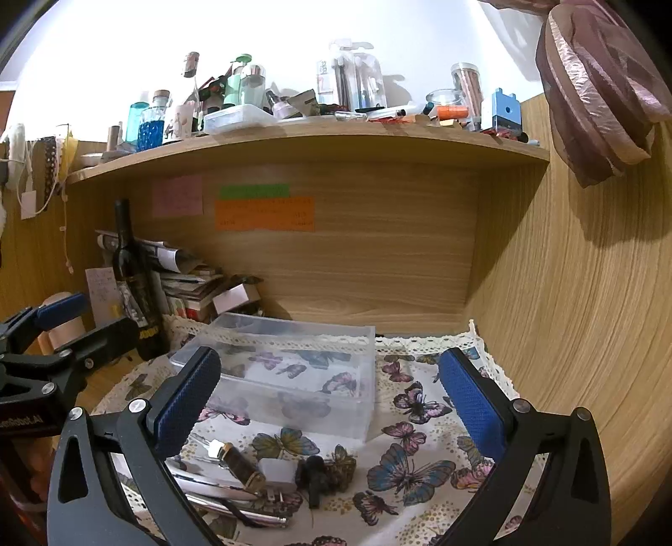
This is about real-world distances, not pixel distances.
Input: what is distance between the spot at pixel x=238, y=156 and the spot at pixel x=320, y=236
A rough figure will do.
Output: 22 cm.
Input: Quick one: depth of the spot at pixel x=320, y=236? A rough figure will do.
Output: 49 cm.
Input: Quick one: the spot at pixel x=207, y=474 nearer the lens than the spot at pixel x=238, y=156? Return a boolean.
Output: True
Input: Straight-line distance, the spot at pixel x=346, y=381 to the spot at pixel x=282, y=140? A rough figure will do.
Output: 34 cm.
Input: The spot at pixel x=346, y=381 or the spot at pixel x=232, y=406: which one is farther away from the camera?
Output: The spot at pixel x=346, y=381.
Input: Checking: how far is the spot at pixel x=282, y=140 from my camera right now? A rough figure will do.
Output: 25 cm.
